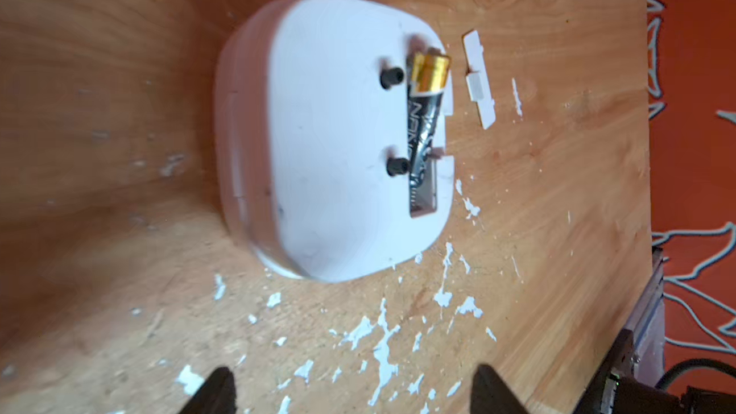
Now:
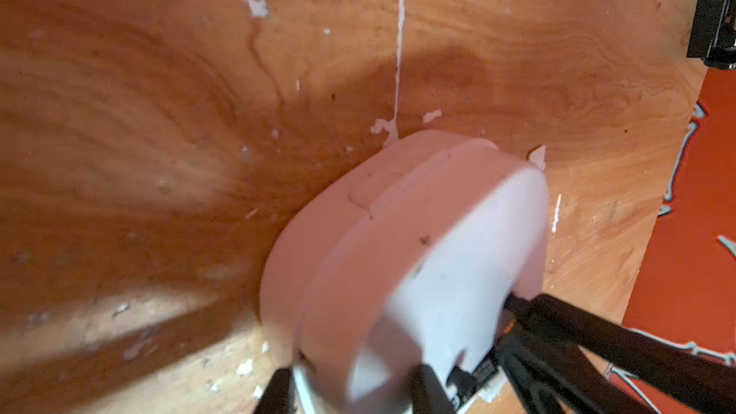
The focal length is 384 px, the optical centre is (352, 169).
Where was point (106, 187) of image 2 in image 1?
[124, 47]
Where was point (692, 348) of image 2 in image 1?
[730, 229]
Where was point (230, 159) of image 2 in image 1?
[200, 31]
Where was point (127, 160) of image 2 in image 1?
[133, 29]
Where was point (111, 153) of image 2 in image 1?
[122, 24]
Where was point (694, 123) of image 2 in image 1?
[657, 18]
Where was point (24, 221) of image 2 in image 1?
[80, 67]
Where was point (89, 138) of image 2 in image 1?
[107, 13]
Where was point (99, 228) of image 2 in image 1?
[125, 75]
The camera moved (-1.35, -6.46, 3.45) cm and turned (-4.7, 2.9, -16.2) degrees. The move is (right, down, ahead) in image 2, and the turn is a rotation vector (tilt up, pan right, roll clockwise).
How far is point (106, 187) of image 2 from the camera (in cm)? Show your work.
In image 1: (124, 47)
Lens distortion: small, but non-square pixels can throw off triangulation
Estimated depth ≈ 7.2 cm
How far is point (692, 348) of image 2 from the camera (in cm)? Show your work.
In image 1: (730, 229)
Lens distortion: small, but non-square pixels can throw off triangulation
Estimated depth ≈ 56.1 cm
